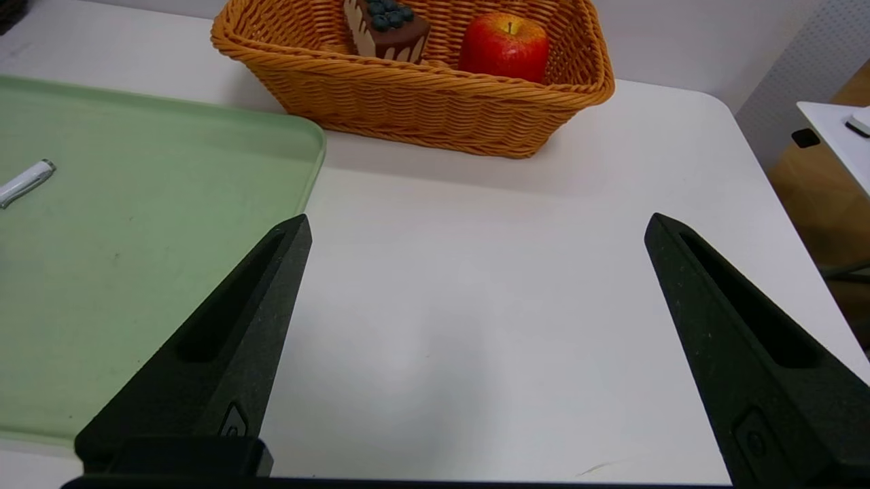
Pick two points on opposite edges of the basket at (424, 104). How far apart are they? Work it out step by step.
Actual span ≈ 26.5 cm
Opposite edges: (259, 79), (613, 79)
Span in pixels = 613 - 259 = 354 px
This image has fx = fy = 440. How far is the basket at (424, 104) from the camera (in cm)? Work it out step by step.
Depth = focal length · actual span / span in pixels = 440 · 26.5 / 354 = 32.9 cm
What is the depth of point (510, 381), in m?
0.261
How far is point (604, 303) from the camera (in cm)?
30.6
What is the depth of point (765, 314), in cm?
8.9
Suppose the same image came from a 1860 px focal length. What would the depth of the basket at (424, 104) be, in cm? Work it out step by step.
Depth = focal length · actual span / span in pixels = 1860 · 26.5 / 354 = 139.2 cm
